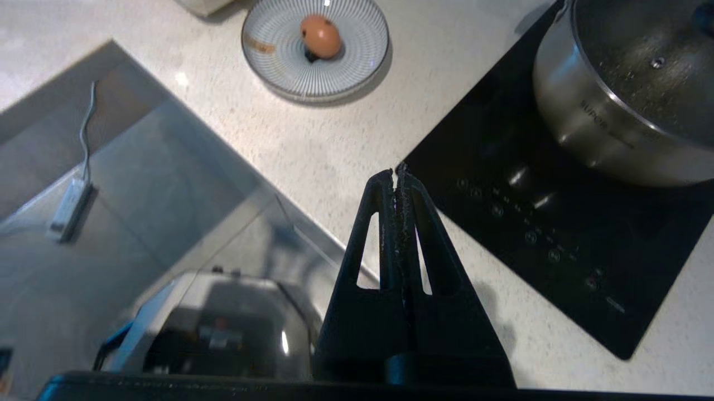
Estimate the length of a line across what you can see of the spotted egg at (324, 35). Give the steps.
Real size ~ 4.4 cm
Edge pixels: (303, 42), (338, 31)
Size in the image = sqrt((338 - 303)**2 + (42 - 31)**2) = 37 px
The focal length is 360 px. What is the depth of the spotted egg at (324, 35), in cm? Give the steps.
Distance from the camera = focal length * real size / size in the image = 360 * 4.4 / 37 = 42.8 cm
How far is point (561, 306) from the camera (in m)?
0.360
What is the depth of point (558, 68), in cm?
36.5
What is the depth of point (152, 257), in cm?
120.0
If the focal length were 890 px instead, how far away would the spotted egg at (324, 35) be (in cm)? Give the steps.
Distance from the camera = focal length * real size / size in the image = 890 * 4.4 / 37 = 105.8 cm
